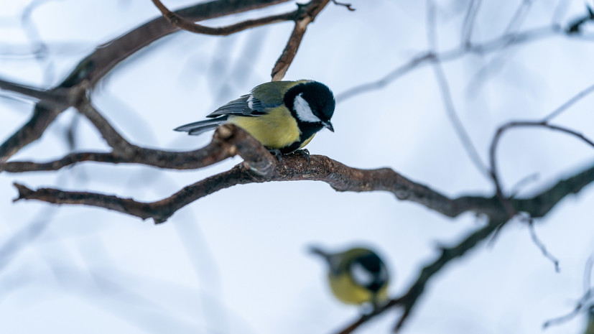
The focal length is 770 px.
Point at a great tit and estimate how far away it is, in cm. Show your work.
Location: (276, 114)
Edges: (174, 128), (334, 105)
Size in pixels = sqrt((334 - 174)^2 + (128 - 105)^2) = 162 px
Physical size: about 11.8 cm
Distance from the camera = focal length * physical size / size in pixels = 770 * 11.8 / 162 = 56.1 cm
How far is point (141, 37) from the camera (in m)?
0.560
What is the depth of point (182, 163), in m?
0.401
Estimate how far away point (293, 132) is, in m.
0.543
